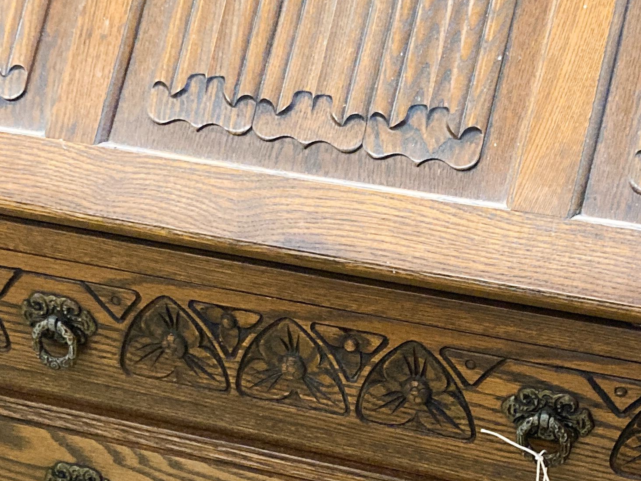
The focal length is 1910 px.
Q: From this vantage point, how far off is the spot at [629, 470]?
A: 1.34 m
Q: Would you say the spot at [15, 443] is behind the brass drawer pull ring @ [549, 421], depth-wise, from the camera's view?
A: yes
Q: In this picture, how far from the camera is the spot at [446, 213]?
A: 1.30 m
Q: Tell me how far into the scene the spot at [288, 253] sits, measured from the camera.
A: 1.32 m
